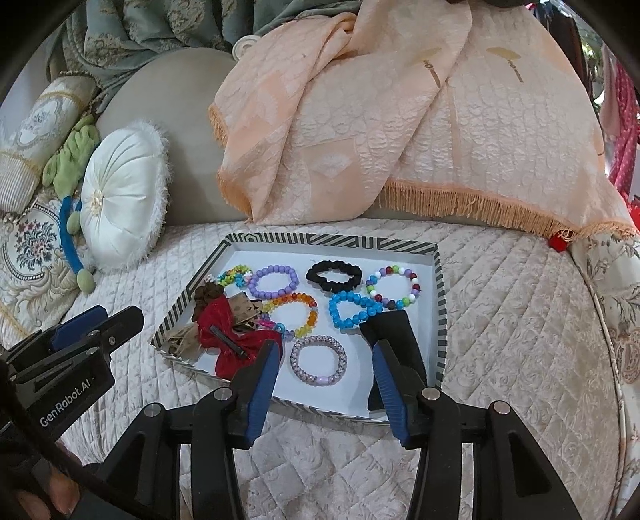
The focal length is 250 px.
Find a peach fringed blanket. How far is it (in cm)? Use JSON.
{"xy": [425, 107], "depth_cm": 26.2}
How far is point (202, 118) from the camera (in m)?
0.395
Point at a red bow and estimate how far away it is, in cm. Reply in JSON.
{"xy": [216, 313], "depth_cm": 26.5}
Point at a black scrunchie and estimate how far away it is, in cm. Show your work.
Position in the image: (323, 266)
Edges: (306, 277), (361, 277)
Span in pixels = 361 - 306 = 55 px
Physical span ≈ 7.3 cm
Depth = focal length * physical span / span in pixels = 250 * 7.3 / 55 = 33.2 cm
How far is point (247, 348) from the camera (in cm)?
24.7
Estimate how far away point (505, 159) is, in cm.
27.1
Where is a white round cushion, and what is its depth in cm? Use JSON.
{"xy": [123, 197], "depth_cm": 38.1}
